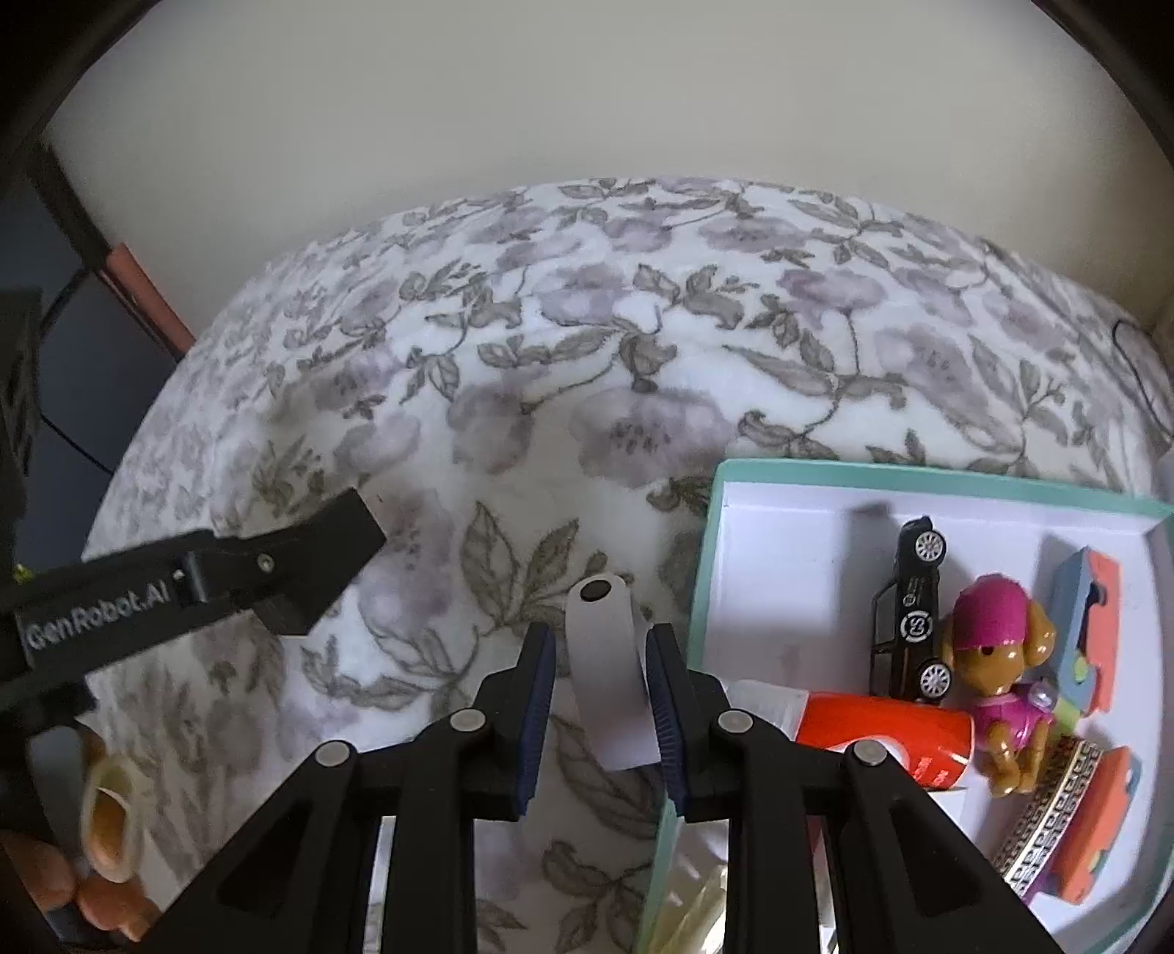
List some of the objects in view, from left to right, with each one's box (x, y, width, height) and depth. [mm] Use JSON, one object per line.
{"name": "red bottle", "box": [727, 680, 247, 109], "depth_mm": 85}
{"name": "black toy car", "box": [869, 517, 83, 187], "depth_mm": 108}

